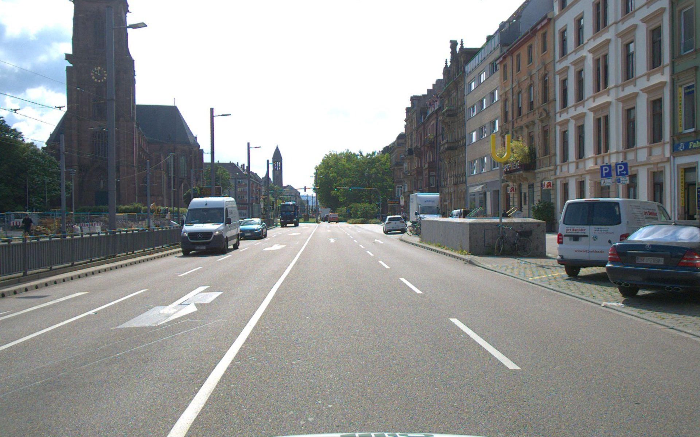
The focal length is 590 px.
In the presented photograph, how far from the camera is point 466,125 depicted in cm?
6883

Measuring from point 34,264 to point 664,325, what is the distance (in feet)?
48.2

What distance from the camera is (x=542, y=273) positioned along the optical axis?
1635cm

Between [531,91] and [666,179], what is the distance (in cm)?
1996

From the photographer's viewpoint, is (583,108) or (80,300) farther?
(583,108)

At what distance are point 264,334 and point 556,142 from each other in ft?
127

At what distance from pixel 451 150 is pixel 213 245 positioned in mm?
51829

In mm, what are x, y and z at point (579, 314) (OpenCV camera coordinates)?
(3627, 1547, 9554)

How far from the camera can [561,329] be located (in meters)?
8.35

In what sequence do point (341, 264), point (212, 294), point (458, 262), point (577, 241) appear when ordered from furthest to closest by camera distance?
1. point (458, 262)
2. point (341, 264)
3. point (577, 241)
4. point (212, 294)

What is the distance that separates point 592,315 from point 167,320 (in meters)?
6.76

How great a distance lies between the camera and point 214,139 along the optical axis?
140ft

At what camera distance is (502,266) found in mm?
18972

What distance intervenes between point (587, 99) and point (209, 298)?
31762 mm

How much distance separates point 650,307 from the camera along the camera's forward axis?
405 inches

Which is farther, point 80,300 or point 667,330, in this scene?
point 80,300

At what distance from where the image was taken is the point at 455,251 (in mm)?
24848

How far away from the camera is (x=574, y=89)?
131 feet

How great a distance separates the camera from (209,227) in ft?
90.9

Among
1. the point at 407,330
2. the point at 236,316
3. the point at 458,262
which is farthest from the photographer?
the point at 458,262

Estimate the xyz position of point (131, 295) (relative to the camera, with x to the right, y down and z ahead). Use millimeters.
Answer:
(-4844, 1663, 12731)

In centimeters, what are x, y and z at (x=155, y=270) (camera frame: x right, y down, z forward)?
(-676, 177, 1987)

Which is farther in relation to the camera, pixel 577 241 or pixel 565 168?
pixel 565 168
